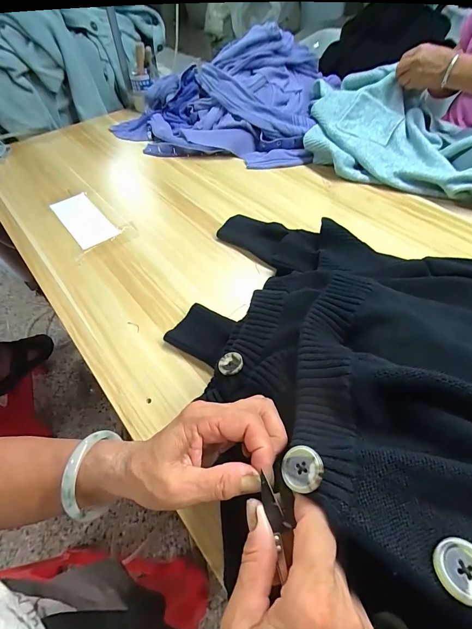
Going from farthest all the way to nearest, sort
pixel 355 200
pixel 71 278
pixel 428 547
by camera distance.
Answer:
pixel 355 200 → pixel 71 278 → pixel 428 547

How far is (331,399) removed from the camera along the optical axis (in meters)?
0.240

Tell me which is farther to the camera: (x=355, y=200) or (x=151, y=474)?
(x=355, y=200)

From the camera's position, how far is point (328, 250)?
518mm

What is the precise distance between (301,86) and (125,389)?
972mm

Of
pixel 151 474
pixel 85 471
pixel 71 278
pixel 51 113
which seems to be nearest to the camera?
pixel 151 474

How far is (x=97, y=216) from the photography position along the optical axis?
653 mm

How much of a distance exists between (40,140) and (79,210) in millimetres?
374

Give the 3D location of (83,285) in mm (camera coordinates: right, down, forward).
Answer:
(-257, -48, 539)

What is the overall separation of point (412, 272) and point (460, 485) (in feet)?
1.040

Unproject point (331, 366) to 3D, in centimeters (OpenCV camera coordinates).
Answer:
(7.5, 4.1, 25.1)

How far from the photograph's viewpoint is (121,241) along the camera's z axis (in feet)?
2.007

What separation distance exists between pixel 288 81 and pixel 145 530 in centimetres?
135.0

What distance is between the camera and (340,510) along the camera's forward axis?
0.178 meters

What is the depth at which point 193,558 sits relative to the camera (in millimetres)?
881

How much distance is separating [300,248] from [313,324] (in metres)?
0.274

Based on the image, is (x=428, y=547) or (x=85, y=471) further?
(x=85, y=471)

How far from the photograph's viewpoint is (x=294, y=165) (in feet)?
2.578

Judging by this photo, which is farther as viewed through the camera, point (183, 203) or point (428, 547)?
point (183, 203)

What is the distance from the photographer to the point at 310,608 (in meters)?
0.149

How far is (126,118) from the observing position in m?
0.938

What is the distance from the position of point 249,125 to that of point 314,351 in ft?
2.429

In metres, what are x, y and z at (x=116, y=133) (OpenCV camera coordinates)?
(-0.352, -0.532, 0.939)
